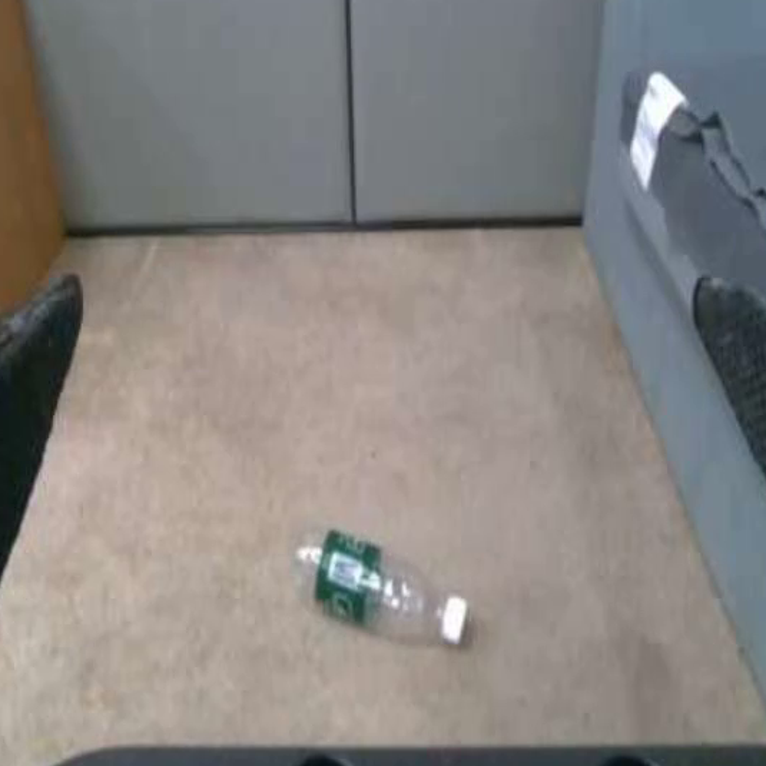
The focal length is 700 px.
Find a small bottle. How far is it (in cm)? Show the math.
Location: (381, 592)
Opposite edges: (294, 557), (470, 627)
Apparent size = √((470 - 294)² + (627 - 557)²) = 189 px
Real size ≈ 20.6 cm
Distance = focal length × real size / apparent size = 700 × 20.6 / 189 = 76.3 cm
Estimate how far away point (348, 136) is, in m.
1.322
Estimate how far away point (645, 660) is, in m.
0.687
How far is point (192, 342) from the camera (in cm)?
112.3
